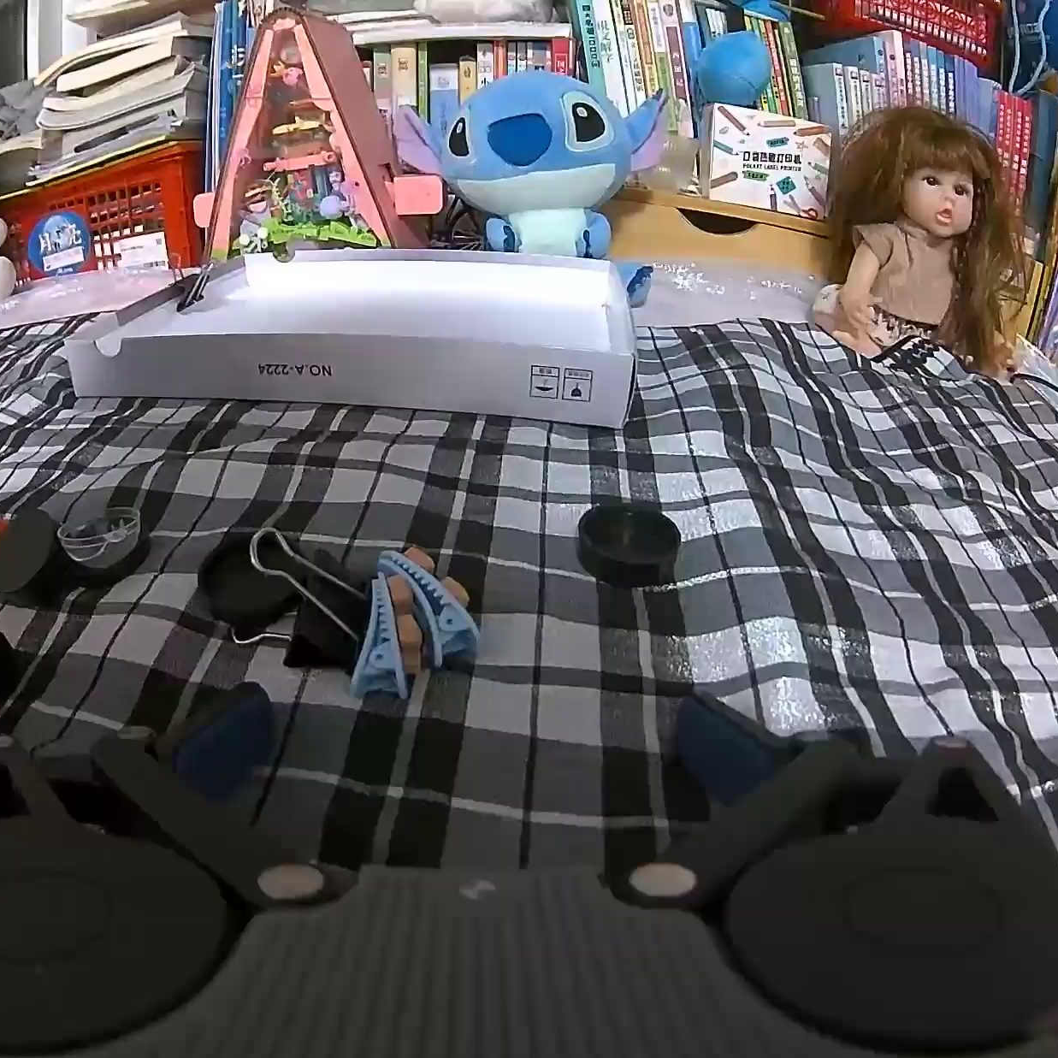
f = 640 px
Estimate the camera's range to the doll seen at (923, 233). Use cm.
37.7
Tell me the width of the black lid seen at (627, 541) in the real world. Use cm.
3.4
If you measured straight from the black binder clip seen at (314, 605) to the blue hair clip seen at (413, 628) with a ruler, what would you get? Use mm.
30
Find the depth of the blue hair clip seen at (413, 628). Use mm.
164
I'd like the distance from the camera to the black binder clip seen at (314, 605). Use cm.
17.1
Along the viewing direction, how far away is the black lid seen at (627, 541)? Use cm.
20.8
